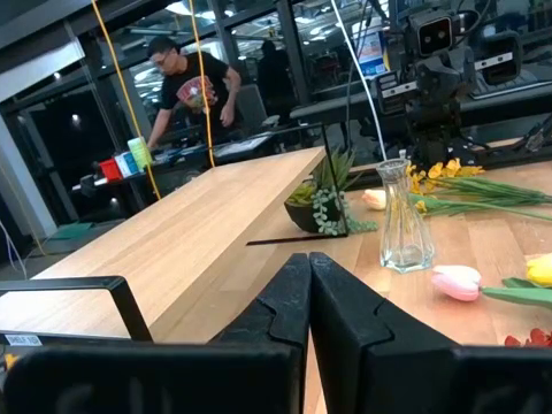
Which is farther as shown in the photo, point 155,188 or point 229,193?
point 155,188

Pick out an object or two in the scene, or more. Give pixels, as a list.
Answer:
- person [190,85]

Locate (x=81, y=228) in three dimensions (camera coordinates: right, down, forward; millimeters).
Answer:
(-2177, 237, 4086)

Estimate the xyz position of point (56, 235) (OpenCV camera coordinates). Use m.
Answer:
(-2.448, 0.314, 4.076)

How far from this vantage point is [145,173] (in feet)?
7.567

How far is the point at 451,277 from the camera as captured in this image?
0.367 meters

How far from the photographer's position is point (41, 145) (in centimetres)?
389.2

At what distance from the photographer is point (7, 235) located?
3.530 m

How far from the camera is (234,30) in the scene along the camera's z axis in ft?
11.080

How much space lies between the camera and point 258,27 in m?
3.336

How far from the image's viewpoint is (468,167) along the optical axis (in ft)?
2.153

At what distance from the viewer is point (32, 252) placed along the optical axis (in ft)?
12.740

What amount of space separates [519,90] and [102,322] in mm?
1021

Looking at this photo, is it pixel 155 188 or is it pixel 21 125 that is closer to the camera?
pixel 155 188

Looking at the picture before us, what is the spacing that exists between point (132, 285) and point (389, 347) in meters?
0.232

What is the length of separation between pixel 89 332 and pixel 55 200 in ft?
14.781

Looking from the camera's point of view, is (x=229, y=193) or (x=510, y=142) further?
(x=510, y=142)

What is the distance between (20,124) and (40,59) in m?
0.762
